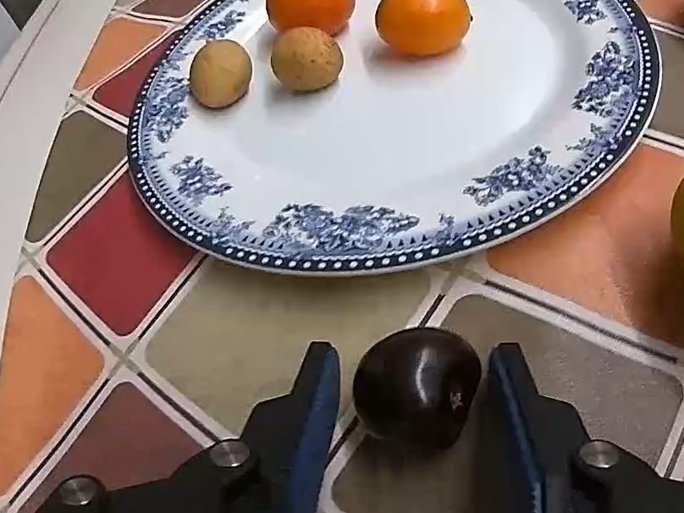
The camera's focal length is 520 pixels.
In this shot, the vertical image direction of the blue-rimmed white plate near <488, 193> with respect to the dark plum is up.
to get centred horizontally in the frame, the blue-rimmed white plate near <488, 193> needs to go left.
